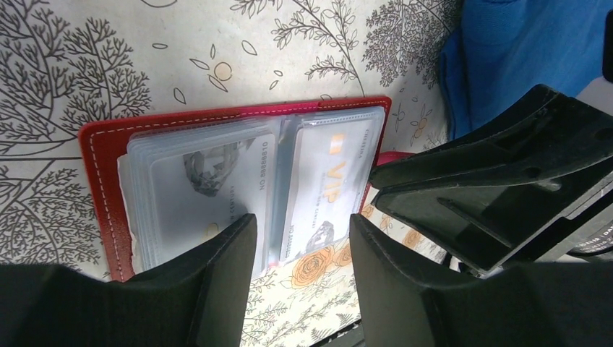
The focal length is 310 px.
Sideways adjustment for the pale VIP credit card located at 332,159? Reply in plain English.
1.6 cm right to line up with the pale VIP credit card located at 332,159.
In gripper-forward terms, how far away is the blue cloth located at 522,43 from the tips? Reply in plain English.
Estimated 11.4 cm.
How big is the sideways gap from the hand to the blue cloth, and which way? Reply in plain English.
That's 14.2 cm right.
Is the pale VIP credit card located at 332,159 beyond where the jaws end up after a 5 cm advance along their pointing direction? True or false?
False.
